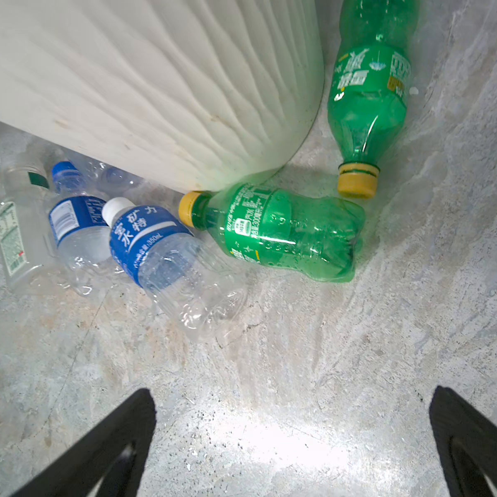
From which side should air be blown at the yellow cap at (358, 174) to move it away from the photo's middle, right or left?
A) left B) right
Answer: A) left
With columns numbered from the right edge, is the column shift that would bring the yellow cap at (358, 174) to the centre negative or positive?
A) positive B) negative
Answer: A) positive
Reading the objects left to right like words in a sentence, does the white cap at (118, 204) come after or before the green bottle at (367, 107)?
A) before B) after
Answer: A) before
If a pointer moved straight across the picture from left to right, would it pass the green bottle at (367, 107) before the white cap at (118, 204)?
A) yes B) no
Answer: B) no
